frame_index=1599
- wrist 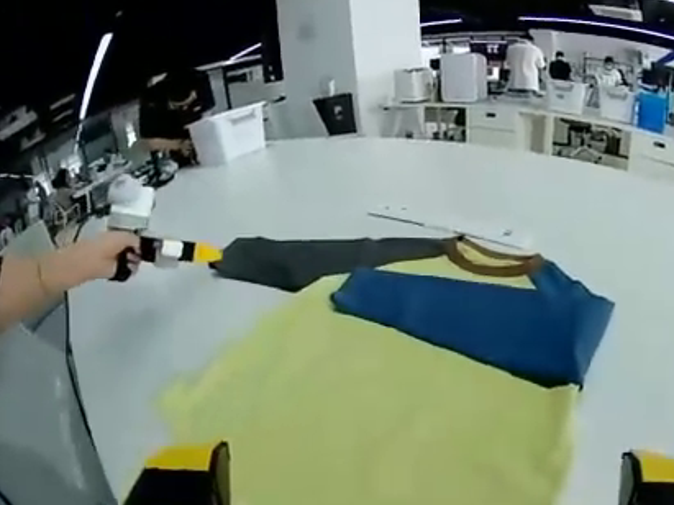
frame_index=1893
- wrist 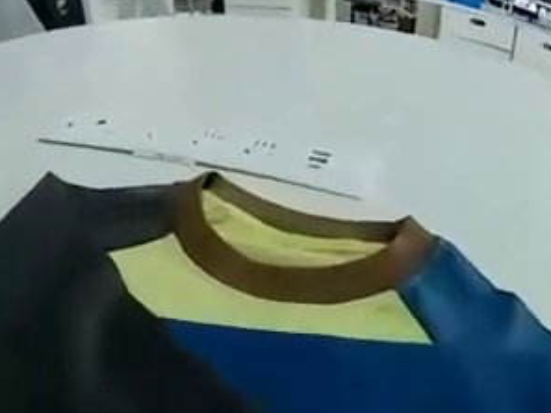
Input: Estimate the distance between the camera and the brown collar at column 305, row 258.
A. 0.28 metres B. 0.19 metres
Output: B.
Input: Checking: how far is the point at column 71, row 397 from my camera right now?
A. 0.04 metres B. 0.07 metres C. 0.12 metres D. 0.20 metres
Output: C.
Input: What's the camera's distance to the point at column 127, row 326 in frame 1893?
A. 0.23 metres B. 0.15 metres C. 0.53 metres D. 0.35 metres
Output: B.
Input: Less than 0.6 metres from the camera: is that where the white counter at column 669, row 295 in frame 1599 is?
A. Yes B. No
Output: A.
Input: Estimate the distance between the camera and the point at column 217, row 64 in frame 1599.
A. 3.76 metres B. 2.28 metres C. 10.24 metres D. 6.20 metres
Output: D.
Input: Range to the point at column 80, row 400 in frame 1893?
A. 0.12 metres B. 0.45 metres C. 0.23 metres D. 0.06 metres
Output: A.
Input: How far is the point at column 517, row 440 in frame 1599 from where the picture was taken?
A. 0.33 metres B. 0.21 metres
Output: B.
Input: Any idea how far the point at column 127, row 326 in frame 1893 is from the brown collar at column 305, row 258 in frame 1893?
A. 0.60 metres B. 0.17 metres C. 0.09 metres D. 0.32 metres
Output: C.
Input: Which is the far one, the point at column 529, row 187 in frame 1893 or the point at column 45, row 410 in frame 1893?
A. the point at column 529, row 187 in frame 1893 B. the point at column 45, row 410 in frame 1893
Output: A.
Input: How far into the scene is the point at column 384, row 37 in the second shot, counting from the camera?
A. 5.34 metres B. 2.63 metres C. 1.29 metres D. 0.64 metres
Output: D.
